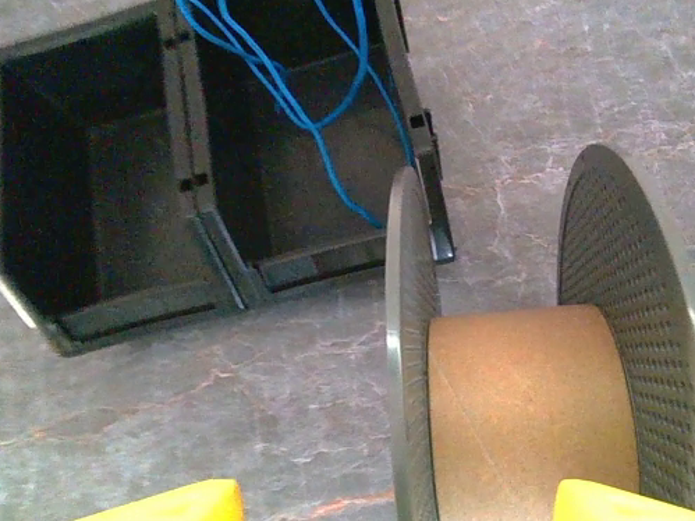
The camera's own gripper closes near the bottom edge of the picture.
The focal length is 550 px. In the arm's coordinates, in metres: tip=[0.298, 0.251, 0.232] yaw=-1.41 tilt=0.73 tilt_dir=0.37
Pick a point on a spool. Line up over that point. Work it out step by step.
Spool: pixel (531, 432)
Where the gripper would land: (439, 482)
Error right in the image ≈ 0.026 m
Error up in the image ≈ 0.013 m
Image right, in the arm's axes = (cos(yaw), sin(yaw)) = (cos(-1.41), sin(-1.41)) = (0.160, -0.987)
Image up, in the arm's axes = (-sin(yaw), cos(yaw)) = (0.987, 0.160)
Move = error right × image right + error up × image up = 0.026 × (0.160, -0.987) + 0.013 × (0.987, 0.160) = (0.017, -0.024) m
New position = tip + move = (0.298, 0.251) + (0.017, -0.024) = (0.315, 0.227) m
Distance to move = √(0.017² + (-0.024)²) = 0.029 m
Already lined up (within 0.02 m)? 0.029 ≥ 0.02, so no
